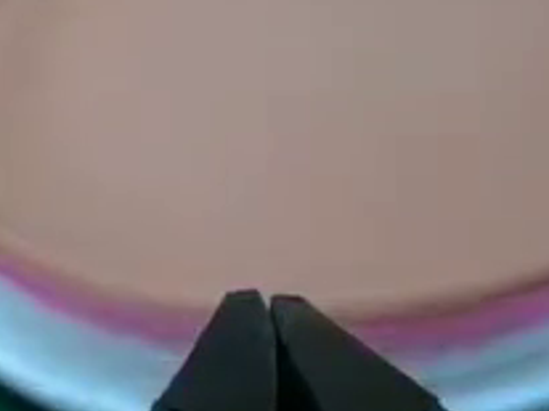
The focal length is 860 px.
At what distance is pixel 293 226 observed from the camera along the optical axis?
171 millimetres

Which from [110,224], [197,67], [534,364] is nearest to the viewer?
[534,364]

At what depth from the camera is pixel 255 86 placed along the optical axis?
0.202 meters

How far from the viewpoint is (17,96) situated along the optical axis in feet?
0.679

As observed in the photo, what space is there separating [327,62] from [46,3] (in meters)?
0.081

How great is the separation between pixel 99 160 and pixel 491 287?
0.091m

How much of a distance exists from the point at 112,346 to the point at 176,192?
0.040 meters

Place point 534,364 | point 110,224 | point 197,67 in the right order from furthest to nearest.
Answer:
point 197,67
point 110,224
point 534,364

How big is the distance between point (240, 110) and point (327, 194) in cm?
3.5

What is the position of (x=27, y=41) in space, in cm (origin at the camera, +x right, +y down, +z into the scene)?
(-6.5, -4.3, 22.1)

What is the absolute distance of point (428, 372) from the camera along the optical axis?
0.481ft

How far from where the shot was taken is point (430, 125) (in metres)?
0.184

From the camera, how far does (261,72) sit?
0.672 ft

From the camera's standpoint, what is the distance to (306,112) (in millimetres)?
194

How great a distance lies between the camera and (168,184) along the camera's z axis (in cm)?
18.5

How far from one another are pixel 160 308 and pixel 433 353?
0.048 m

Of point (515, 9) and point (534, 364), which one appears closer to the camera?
point (534, 364)

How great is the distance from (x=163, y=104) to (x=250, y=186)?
1.44 inches

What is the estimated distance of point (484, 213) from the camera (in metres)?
0.163

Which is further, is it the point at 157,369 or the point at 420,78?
the point at 420,78

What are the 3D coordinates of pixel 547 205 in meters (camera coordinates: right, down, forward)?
(0.049, 0.000, 0.162)

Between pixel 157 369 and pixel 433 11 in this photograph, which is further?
pixel 433 11

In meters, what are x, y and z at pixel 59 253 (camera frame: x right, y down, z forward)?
(-0.043, 0.009, 0.167)
